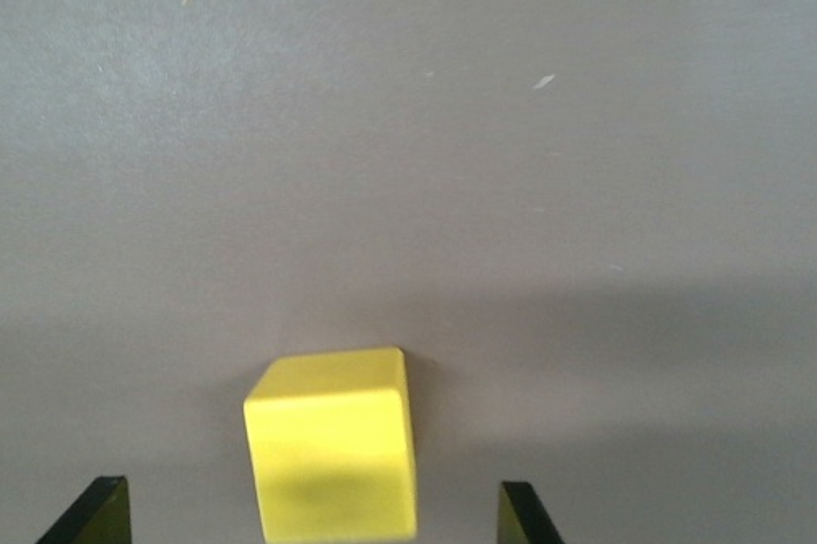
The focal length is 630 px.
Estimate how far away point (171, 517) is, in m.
0.26
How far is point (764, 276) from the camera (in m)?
0.22
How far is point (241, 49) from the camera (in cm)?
22.5
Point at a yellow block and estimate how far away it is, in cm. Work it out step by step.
Location: (333, 445)
Edges: (251, 458), (413, 442)
Apparent size = √((413 - 251)² + (458 - 442)²) = 163 px
Actual size ≈ 5.0 cm
Depth = focal length × actual size / apparent size = 630 × 5.0 / 163 = 19.3 cm
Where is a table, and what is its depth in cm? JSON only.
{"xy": [358, 120], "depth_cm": 22.5}
